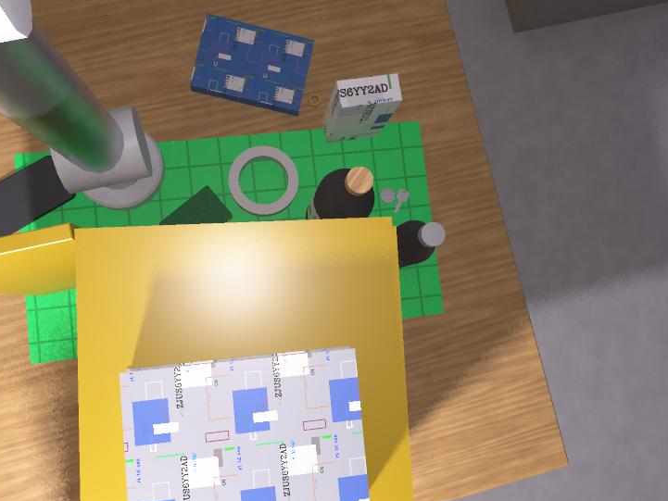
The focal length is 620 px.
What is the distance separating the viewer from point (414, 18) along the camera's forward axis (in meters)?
1.035

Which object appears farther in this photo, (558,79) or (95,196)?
(558,79)

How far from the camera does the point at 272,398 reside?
18.97 inches

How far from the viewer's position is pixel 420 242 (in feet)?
2.565

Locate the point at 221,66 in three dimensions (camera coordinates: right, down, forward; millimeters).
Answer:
(-173, -284, 959)

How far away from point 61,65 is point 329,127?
46.4 cm

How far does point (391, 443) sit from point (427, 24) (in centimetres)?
75.3

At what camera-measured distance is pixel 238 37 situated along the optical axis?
3.171ft

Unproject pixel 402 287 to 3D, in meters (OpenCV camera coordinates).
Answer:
(0.109, 0.059, 0.993)

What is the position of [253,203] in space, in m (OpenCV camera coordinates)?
(-0.123, -0.072, 0.951)

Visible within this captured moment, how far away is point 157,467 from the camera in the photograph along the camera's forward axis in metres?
0.467

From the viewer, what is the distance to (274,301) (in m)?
0.517

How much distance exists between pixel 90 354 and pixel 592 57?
6.312 ft

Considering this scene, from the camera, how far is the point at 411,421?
977 mm

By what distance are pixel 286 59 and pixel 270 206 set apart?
233 mm

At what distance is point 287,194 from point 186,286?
46.7 centimetres

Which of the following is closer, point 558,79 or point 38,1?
point 38,1

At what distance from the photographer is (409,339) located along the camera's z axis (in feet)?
3.242

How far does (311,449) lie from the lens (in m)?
0.482

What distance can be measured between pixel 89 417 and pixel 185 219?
47.8 cm

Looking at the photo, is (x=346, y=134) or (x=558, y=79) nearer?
(x=346, y=134)
